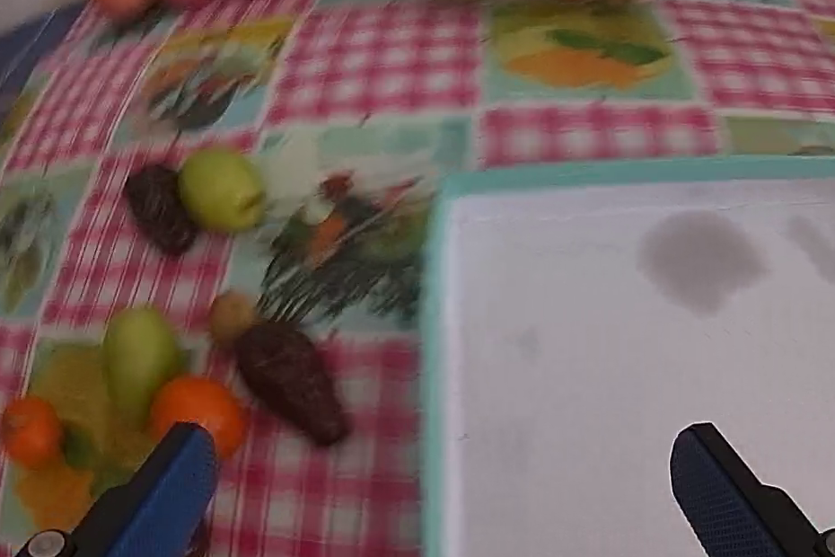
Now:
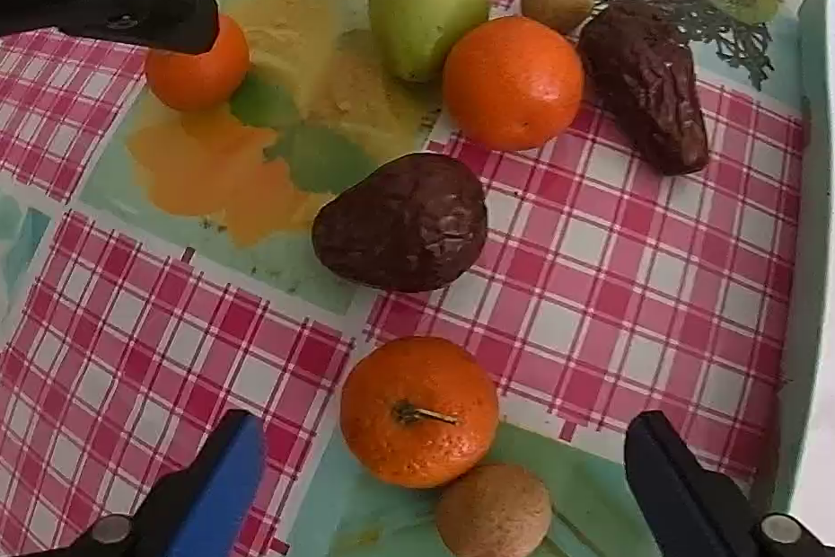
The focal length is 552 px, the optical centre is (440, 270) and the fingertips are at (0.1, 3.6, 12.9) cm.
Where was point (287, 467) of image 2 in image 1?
out of view
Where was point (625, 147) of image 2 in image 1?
[298, 433]
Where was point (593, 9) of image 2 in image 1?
[258, 318]
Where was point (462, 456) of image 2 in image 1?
out of view
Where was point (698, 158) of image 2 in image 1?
[339, 432]
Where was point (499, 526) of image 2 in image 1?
out of view
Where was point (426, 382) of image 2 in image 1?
out of view
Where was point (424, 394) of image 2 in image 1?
out of view
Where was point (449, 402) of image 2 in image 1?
out of view
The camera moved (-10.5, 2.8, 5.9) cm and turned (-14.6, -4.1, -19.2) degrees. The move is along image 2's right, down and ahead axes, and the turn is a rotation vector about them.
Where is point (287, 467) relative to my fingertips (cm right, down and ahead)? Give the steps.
In image 1: out of view, so can't triangulate
Depth by eye ≈ 13.5 cm
Right of the camera ≈ -4.0 cm
Down from the camera ≈ 5.2 cm
Offset = (right, down, depth) - fingertips = (-4.0, 5.2, 13.5) - (0.1, 3.6, 12.9) = (-4.1, 1.6, 0.6) cm
Between the fingers? maybe
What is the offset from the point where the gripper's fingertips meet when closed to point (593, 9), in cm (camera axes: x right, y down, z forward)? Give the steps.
In image 1: (258, 318)
Lens distortion: too large to triangulate
Depth by eye ≈ 16.3 cm
Right of the camera ≈ 5.0 cm
Down from the camera ≈ -8.6 cm
Offset = (right, down, depth) - fingertips = (5.0, -8.6, 16.3) - (0.1, 3.6, 12.9) = (4.9, -12.2, 3.4) cm
Between the fingers? no
